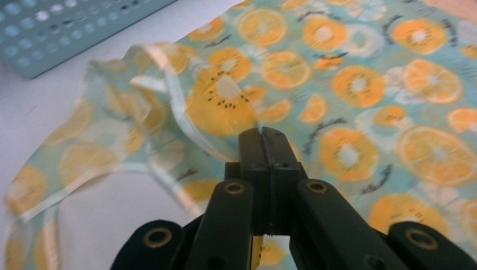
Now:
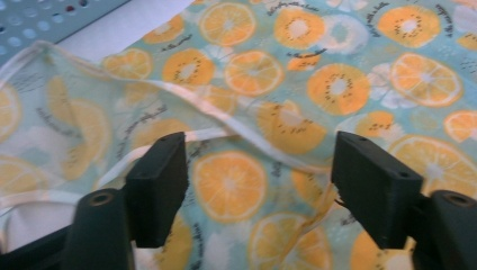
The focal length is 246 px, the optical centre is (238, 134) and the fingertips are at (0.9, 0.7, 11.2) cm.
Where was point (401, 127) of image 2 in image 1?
[411, 119]
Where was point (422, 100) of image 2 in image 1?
[429, 98]
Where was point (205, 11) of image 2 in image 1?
[242, 15]
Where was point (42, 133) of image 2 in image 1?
[107, 122]
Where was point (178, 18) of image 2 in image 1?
[218, 20]
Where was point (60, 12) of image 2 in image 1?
[116, 11]
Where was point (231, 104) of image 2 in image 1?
[268, 94]
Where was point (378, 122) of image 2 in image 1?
[392, 114]
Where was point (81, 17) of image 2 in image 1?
[131, 15]
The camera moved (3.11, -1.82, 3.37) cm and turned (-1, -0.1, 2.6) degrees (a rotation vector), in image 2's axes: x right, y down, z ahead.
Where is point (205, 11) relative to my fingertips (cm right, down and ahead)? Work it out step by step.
In image 1: (242, 15)
Lens distortion: small
With the camera's turn undone = (242, 15) rotated by (1, 0.1, -2.6) degrees = (237, 10)
Shift in x = 237 - 205 = 32 px
Pixels from centre = 237 - 238 = -1 px
Depth = (focal length × move right - pixels from centre × move ahead) / shift = (246 × 3.11 - (-1) × 3.37) / 32 = (765.06 - (-3.37)) / 32 = 768.43 / 32 = 24.0 cm
Right of the camera = (x - centre x) × depth / focal length = (205 - 238) × 24.0 / 246 = -3.2 cm
Down from the camera = (y - centre y) × depth / focal length = (11 - 134) × 24.0 / 246 = -12.0 cm
From the fingertips = (right, down, depth) - fingertips = (-3.2, -12.0, 24.0) - (0.9, 0.7, 11.2) = (-4.1, -12.7, 12.8) cm
Between the fingers? no
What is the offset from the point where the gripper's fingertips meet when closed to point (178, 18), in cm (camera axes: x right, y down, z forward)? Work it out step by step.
In image 1: (218, 20)
Lens distortion: small
With the camera's turn undone = (218, 20) rotated by (1, 0.1, -2.6) degrees = (213, 16)
Shift in x = 213 - 178 = 35 px
Pixels from centre = 213 - 238 = -25 px
Depth = (focal length × move right - pixels from centre × move ahead) / shift = (246 × 3.11 - (-25) × 3.37) / 35 = (765.06 - (-84.25)) / 35 = 849.31 / 35 = 24.3 cm
Right of the camera ≈ -6.0 cm
Down from the camera ≈ -11.6 cm
From the fingertips = (right, down, depth) - fingertips = (-6.0, -11.6, 24.3) - (0.9, 0.7, 11.2) = (-6.9, -12.3, 13.1) cm
Between the fingers? no
